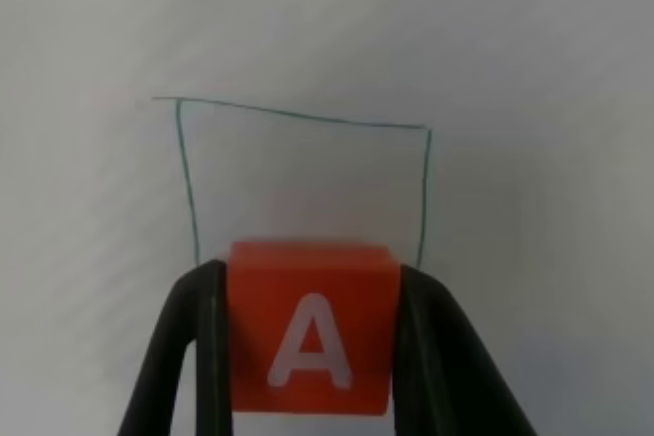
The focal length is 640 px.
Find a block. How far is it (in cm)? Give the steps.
Location: (312, 290)
Endpoints: (309, 413), (314, 243)
Apparent size = √((314 − 309)² + (413 − 243)²) = 170 px
Actual size ≈ 3.1 cm
Distance = focal length × actual size ÷ apparent size = 640 × 3.1 ÷ 170 = 11.7 cm
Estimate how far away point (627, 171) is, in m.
0.123
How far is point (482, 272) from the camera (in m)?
0.129
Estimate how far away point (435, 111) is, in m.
0.121
